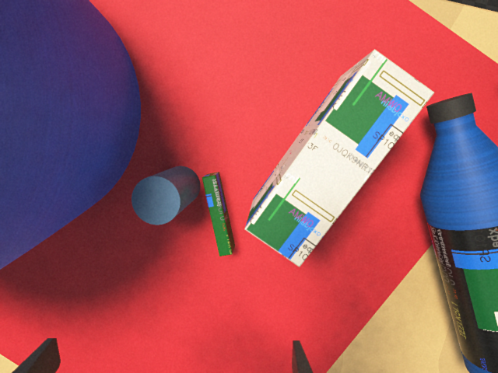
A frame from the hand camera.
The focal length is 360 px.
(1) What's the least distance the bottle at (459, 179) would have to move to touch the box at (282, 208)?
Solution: approximately 24 mm
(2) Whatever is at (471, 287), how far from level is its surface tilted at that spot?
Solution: approximately 50°
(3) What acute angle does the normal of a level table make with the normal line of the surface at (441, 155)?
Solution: approximately 68°
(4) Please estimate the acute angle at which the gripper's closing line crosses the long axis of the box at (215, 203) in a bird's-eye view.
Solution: approximately 79°
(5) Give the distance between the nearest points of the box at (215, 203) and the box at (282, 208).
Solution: approximately 25 mm
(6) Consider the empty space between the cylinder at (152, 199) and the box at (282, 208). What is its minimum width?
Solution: approximately 49 mm
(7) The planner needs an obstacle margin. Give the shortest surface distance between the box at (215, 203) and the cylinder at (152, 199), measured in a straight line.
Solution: approximately 8 mm
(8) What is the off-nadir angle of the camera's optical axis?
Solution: approximately 10°
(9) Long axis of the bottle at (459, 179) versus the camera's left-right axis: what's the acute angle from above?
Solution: approximately 72°
